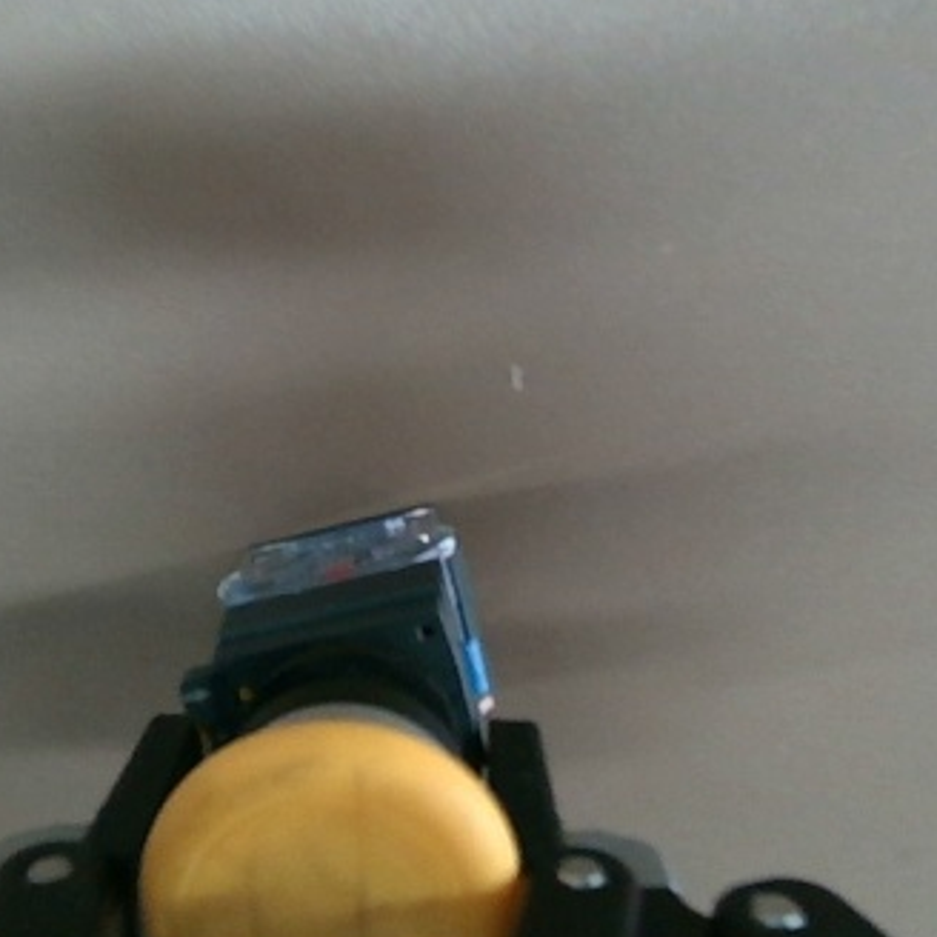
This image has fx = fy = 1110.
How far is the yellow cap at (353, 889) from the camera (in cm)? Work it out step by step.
Physical span ≈ 3.8 cm
Endpoints: (141, 889), (515, 889)
Span in the image = 515 - 141 = 374 px
Depth = focal length · physical span / span in the image = 1110 · 3.8 / 374 = 11.3 cm
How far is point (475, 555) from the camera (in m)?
0.18
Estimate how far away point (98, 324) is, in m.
0.17
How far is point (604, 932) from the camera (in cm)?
10.6
